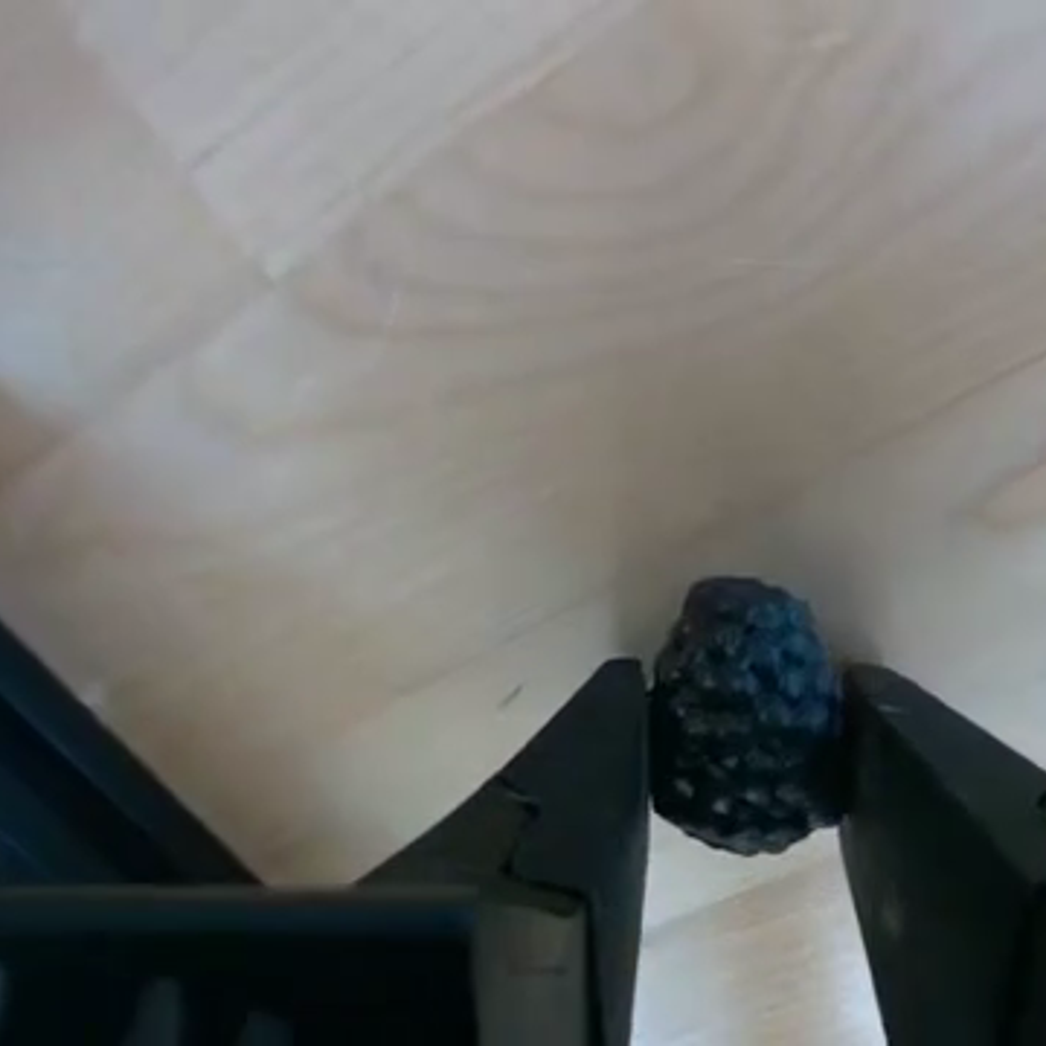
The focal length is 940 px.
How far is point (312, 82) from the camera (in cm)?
7.9
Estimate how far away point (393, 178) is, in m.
0.082
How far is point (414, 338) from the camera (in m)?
0.088
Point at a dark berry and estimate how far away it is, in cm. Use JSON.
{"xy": [742, 716], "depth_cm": 9.0}
